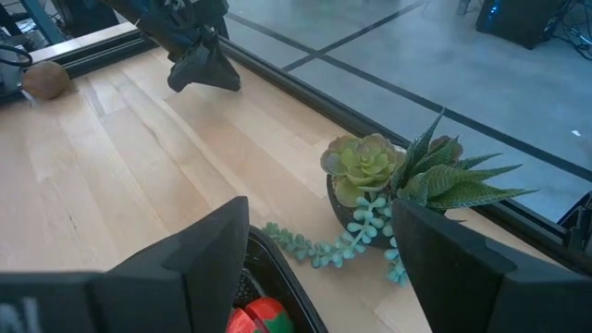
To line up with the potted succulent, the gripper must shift right.
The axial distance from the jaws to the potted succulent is 12 cm.
